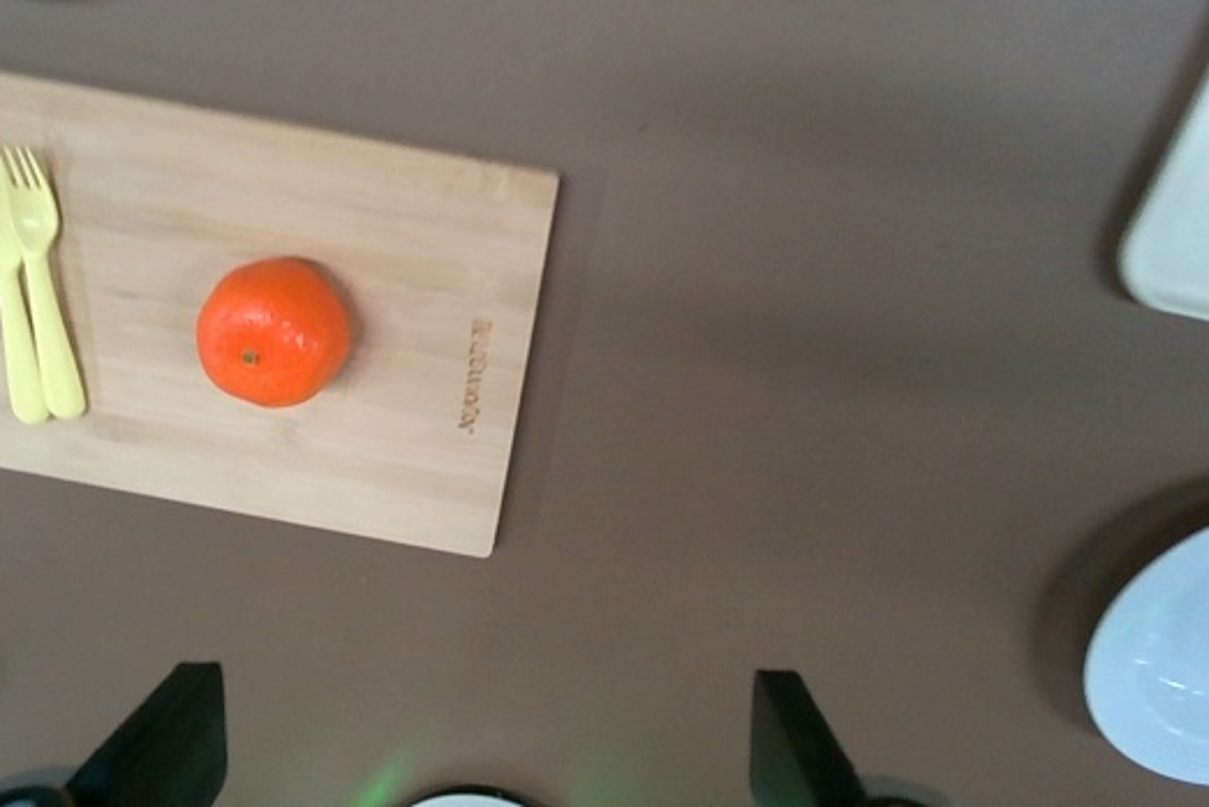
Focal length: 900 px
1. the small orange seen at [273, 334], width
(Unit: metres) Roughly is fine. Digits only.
0.08
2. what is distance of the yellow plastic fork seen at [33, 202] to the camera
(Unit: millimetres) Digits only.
465
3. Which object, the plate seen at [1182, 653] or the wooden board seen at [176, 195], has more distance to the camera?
plate
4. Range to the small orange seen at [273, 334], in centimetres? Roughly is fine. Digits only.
44
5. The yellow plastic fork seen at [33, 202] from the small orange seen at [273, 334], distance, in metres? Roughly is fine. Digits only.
0.16
